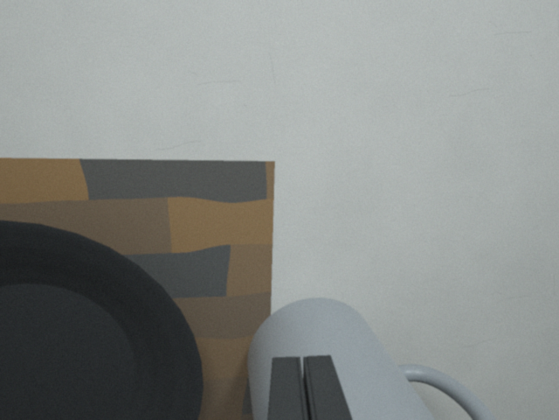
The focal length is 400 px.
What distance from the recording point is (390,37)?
0.700 ft

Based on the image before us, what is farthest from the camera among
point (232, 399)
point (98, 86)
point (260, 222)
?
point (232, 399)

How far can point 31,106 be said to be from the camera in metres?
0.195

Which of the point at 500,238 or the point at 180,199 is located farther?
the point at 500,238

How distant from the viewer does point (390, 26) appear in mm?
212

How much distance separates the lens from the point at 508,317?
270 mm

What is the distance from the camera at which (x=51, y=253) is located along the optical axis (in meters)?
0.198

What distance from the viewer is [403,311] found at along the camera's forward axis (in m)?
0.256

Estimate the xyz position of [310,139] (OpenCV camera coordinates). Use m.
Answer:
(0.017, -0.039, 0.220)

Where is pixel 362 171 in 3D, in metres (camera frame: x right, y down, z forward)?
(0.048, -0.023, 0.229)

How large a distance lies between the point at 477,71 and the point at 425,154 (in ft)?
0.177

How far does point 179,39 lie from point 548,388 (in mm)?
342

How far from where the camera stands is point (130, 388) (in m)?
0.235

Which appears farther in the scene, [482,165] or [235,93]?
[482,165]

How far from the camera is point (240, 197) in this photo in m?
0.221

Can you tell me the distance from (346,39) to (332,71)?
17 mm

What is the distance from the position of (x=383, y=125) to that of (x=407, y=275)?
0.312 ft
